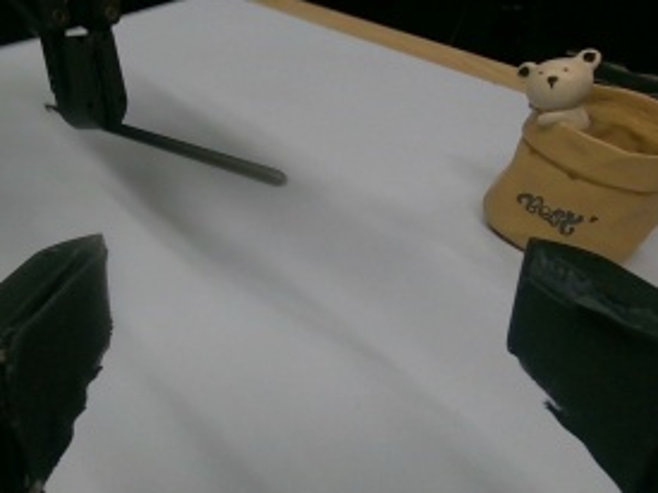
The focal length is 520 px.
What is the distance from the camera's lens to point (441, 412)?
0.23 metres

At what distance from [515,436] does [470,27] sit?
1.58 metres

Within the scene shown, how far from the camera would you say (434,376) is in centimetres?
24.1

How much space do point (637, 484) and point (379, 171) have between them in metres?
0.30

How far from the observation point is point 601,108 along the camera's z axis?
0.990 ft

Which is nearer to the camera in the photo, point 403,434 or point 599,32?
point 403,434

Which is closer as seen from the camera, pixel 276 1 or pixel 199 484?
pixel 199 484

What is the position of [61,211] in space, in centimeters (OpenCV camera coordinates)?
(-17.0, -2.2, 31.0)

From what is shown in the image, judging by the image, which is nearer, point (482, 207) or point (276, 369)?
point (276, 369)

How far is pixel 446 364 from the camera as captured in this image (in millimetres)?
246

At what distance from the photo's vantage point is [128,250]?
289 mm

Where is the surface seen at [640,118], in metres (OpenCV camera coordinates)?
(0.161, -0.067, 0.295)

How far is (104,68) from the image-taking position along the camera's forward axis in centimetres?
21.1

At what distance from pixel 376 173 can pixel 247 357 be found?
17.2 centimetres

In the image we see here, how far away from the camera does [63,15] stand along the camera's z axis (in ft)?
0.64

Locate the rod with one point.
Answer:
(199, 156)

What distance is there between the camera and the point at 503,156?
1.269 ft

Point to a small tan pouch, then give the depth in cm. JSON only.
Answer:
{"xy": [596, 180], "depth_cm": 26.0}
